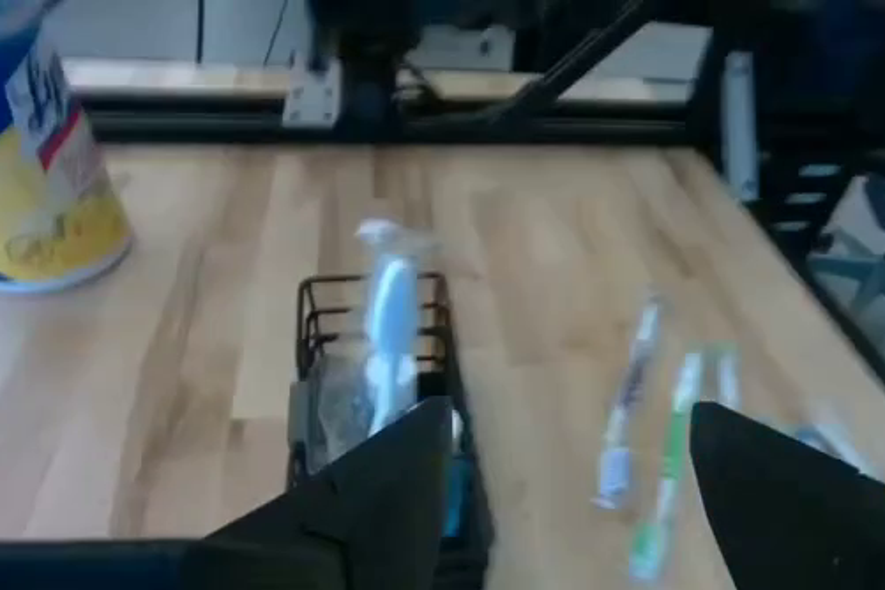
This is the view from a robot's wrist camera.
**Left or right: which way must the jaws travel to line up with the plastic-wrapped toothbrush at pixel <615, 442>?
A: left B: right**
B

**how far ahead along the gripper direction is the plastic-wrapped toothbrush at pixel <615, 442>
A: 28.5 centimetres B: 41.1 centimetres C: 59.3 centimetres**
A

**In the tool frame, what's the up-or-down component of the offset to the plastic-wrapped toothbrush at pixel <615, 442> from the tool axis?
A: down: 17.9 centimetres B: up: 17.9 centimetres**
A

